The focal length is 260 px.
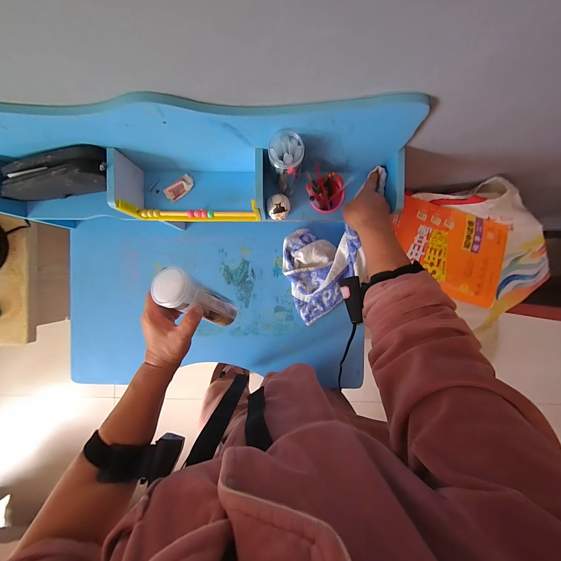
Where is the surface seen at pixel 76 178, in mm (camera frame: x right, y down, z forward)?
(-335, -167, 428)

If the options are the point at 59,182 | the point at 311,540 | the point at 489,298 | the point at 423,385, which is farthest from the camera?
the point at 489,298

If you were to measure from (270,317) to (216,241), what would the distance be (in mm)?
238

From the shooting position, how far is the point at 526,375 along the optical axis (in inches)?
65.04

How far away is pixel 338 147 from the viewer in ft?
1.393

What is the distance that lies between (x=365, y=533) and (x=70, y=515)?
305 millimetres

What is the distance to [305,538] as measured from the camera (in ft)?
0.479

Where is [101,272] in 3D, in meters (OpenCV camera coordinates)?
(-0.480, -0.021, 0.700)

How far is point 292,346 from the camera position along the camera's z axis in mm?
665

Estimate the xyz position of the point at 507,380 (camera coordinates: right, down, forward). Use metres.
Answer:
(1.501, 0.664, 1.725)

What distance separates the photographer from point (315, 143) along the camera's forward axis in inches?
16.02

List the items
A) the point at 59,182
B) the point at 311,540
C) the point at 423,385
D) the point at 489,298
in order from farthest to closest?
1. the point at 489,298
2. the point at 59,182
3. the point at 423,385
4. the point at 311,540

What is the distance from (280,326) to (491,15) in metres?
1.267

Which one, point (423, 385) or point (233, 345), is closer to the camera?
point (423, 385)

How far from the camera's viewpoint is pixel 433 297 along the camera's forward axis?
1.046ft

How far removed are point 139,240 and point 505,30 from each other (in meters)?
1.401

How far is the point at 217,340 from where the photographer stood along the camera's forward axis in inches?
26.48

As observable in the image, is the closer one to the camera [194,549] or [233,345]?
[194,549]

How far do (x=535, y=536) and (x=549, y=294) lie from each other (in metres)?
1.461

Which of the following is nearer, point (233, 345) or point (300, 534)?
point (300, 534)

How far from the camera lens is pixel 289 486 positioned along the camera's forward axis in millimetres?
211

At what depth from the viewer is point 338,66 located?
88.7 centimetres

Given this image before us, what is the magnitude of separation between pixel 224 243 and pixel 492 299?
694 millimetres
